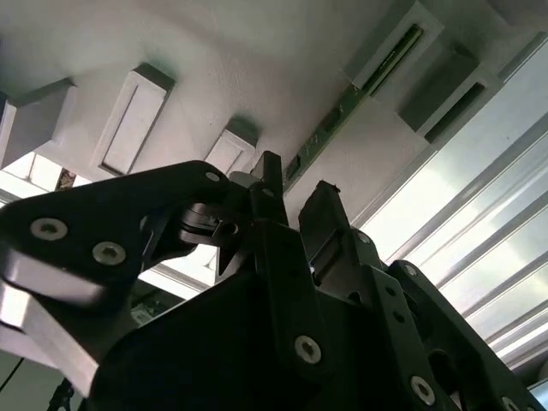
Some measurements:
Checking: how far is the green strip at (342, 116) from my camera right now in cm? about 15.3cm
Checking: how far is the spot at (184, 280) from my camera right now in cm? about 23.9cm
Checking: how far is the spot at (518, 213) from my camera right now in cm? about 20.3cm
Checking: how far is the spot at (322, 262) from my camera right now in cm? about 12.4cm
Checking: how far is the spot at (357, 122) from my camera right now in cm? about 16.8cm
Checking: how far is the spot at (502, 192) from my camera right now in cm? about 19.6cm
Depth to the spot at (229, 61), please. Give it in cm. about 15.3cm
